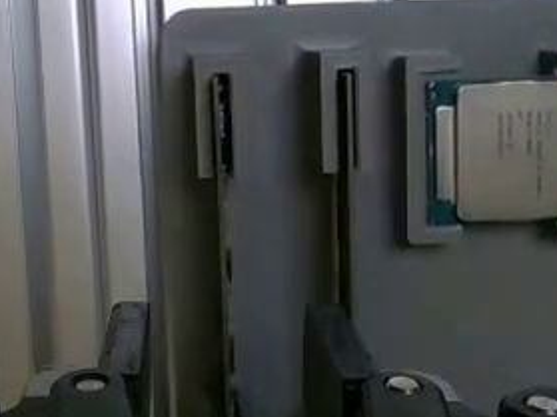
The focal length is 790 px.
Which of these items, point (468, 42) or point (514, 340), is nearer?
point (468, 42)

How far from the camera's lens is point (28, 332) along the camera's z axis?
0.259 m

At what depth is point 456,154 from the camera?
248 mm

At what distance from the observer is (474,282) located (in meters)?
0.271

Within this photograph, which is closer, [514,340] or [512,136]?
[512,136]

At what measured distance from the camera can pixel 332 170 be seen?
0.232 meters

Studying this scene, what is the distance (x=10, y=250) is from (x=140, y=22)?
0.283 ft

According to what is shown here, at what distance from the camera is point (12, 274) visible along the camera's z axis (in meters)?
0.254

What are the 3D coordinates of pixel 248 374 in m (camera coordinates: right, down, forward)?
(-0.011, 0.054, 0.265)

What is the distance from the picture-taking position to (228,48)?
0.245m

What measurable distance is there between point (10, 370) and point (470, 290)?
6.06 inches

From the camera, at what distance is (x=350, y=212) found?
0.231 meters

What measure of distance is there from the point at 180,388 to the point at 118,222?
60 mm

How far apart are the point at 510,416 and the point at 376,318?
0.158 metres

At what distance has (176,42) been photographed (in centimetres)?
24.3

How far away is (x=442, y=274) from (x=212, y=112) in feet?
0.318

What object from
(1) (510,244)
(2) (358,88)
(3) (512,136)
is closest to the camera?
(2) (358,88)

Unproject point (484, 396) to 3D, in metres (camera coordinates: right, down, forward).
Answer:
(0.067, 0.061, 0.279)

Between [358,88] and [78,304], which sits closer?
[358,88]

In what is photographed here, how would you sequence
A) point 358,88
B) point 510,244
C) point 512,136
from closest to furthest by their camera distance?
point 358,88
point 512,136
point 510,244

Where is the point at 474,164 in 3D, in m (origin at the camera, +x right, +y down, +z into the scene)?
(0.058, -0.014, 0.249)

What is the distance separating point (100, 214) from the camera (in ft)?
0.838

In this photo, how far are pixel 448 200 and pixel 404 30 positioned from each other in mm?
55
